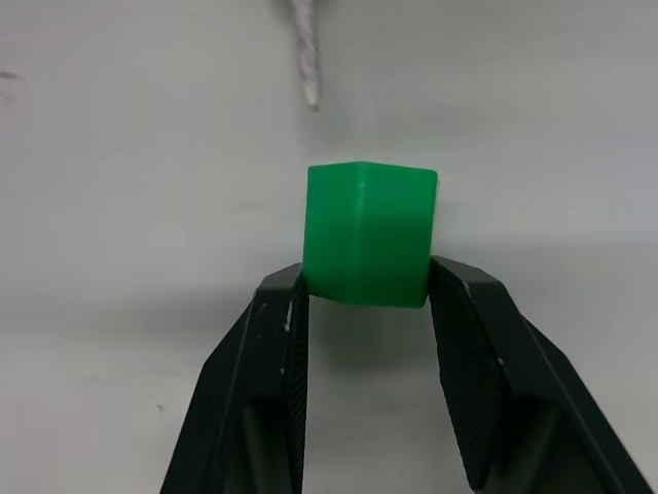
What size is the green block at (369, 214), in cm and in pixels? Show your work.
Physical span ≈ 2.9 cm
Edges: (361, 303), (374, 164)
Apparent span = √((374 − 361)² + (303 − 164)²) = 140 px
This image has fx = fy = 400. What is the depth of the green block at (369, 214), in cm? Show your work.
Depth = focal length × physical span ÷ apparent span = 400 × 2.9 ÷ 140 = 8.3 cm
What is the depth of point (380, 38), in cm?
11.5
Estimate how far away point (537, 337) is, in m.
0.07
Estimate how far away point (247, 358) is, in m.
0.06
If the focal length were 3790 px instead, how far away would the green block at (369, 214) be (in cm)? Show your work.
Depth = focal length × physical span ÷ apparent span = 3790 × 2.9 ÷ 140 = 78.5 cm
